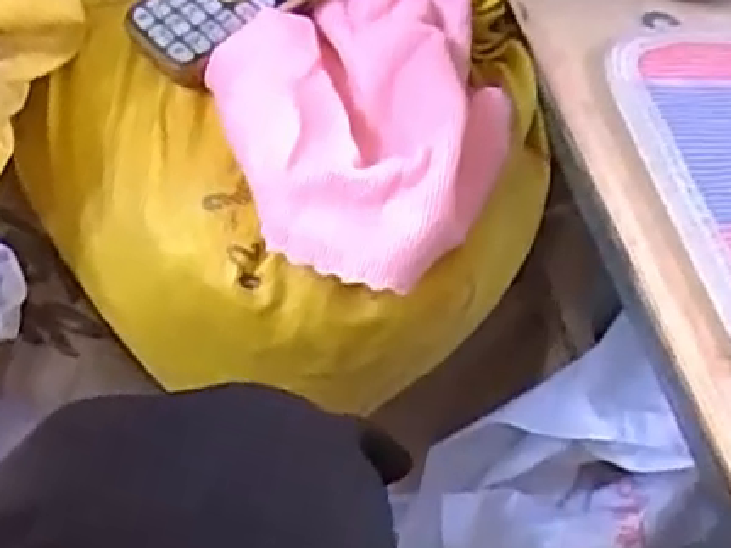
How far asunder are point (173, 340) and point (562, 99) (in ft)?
0.73

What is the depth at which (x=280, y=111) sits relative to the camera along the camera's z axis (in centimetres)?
50.4

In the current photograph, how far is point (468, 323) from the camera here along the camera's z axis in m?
0.56

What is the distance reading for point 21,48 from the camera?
53.9 cm

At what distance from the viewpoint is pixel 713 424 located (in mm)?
371

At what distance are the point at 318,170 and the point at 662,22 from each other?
0.592 ft

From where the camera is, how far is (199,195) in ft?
1.66

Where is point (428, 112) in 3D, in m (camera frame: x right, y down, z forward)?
(0.030, -0.077, 0.498)

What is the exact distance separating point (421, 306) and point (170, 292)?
121 millimetres

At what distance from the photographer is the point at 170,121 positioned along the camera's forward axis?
1.701 ft

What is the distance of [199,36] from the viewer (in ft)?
1.72

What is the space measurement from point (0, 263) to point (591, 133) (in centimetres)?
31.8

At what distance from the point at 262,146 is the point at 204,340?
100 mm

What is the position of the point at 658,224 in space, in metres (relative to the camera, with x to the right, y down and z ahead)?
(0.115, -0.020, 0.420)

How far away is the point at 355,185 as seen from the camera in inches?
18.92

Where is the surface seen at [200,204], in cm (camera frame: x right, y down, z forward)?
(-8.0, -3.4, 50.7)

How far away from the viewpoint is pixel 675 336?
0.40 m

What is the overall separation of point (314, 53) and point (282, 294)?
12.6 centimetres
